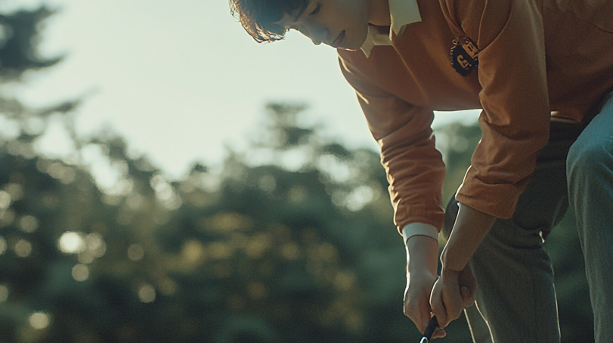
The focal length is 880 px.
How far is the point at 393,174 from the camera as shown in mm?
2972

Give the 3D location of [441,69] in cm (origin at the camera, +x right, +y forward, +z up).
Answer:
(42, 271, 32)

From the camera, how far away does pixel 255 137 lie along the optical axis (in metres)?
32.4

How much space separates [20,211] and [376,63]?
2007 centimetres

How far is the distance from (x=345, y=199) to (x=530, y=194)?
31.5m

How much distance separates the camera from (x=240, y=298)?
1094 inches

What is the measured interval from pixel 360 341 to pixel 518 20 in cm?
2621

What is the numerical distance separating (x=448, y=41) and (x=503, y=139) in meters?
0.43

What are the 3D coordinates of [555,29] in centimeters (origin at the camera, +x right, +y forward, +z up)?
(71, 249, 41)

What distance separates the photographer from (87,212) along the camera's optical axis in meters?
27.3

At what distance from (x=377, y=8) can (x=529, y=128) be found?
575 millimetres

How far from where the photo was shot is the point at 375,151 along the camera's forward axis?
34.5m

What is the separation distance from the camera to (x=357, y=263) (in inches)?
1116

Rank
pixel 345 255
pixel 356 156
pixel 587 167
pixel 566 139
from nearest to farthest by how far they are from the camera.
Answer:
pixel 587 167
pixel 566 139
pixel 345 255
pixel 356 156

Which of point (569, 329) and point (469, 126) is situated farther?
point (469, 126)

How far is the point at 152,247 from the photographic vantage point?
27815 millimetres

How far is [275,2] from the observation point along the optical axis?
235 centimetres

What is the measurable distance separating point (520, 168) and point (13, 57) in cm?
2101

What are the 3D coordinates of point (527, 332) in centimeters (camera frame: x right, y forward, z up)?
(70, 277, -51)

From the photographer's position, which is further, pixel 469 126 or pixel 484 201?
pixel 469 126

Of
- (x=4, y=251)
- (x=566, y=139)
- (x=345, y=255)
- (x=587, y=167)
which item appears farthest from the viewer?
(x=345, y=255)

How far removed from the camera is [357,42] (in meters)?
2.58

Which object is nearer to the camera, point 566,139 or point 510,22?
point 510,22
